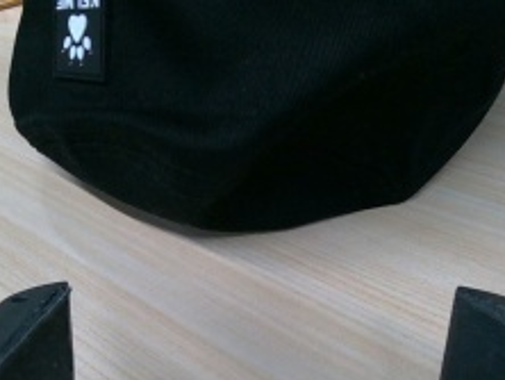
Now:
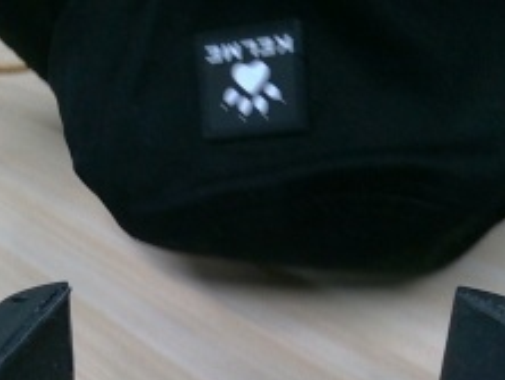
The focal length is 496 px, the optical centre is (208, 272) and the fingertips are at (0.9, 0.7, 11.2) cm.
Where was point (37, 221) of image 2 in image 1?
out of view
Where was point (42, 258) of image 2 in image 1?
out of view
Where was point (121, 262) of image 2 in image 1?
[83, 202]
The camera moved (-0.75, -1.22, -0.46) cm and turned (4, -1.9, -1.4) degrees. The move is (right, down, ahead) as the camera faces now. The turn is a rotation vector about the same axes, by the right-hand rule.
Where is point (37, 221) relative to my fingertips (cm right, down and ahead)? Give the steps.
In image 1: out of view, so can't triangulate
Depth by eye: about 24.0 cm
Right of the camera = (x - centre x) * depth / focal length = (37 - 208) * 24.0 / 496 = -8.3 cm
Down from the camera = (y - centre y) * depth / focal length = (221 - 272) * 24.0 / 496 = -2.5 cm
Offset = (right, down, depth) - fingertips = (-8.3, -2.5, 24.0) - (0.9, 0.7, 11.2) = (-9.2, -3.2, 12.8) cm
Between the fingers? no
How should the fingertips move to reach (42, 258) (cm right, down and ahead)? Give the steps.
In image 1: out of view, so can't triangulate
Depth by eye: about 21.9 cm
Right of the camera = (x - centre x) * depth / focal length = (42 - 208) * 21.9 / 496 = -7.3 cm
Down from the camera = (y - centre y) * depth / focal length = (258 - 272) * 21.9 / 496 = -0.6 cm
Offset = (right, down, depth) - fingertips = (-7.3, -0.6, 21.9) - (0.9, 0.7, 11.2) = (-8.2, -1.3, 10.7) cm
Between the fingers? no
